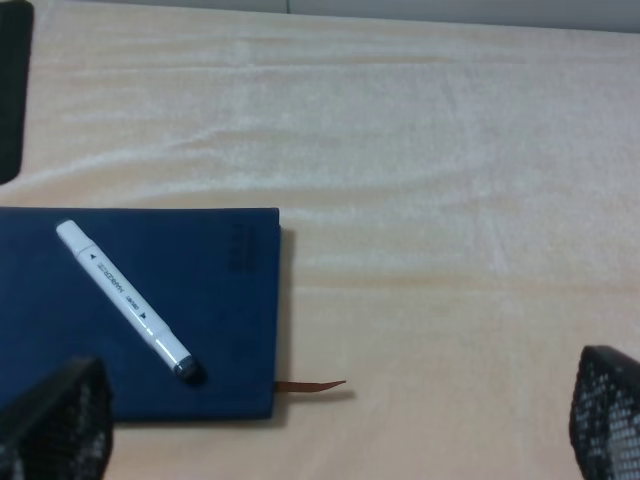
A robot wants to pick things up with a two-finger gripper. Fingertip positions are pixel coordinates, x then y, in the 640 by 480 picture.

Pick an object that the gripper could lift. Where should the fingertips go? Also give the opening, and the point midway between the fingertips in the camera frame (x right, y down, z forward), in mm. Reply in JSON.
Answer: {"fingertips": [[97, 313], [147, 280]], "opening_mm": 37, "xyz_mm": [-130, 37, 398]}

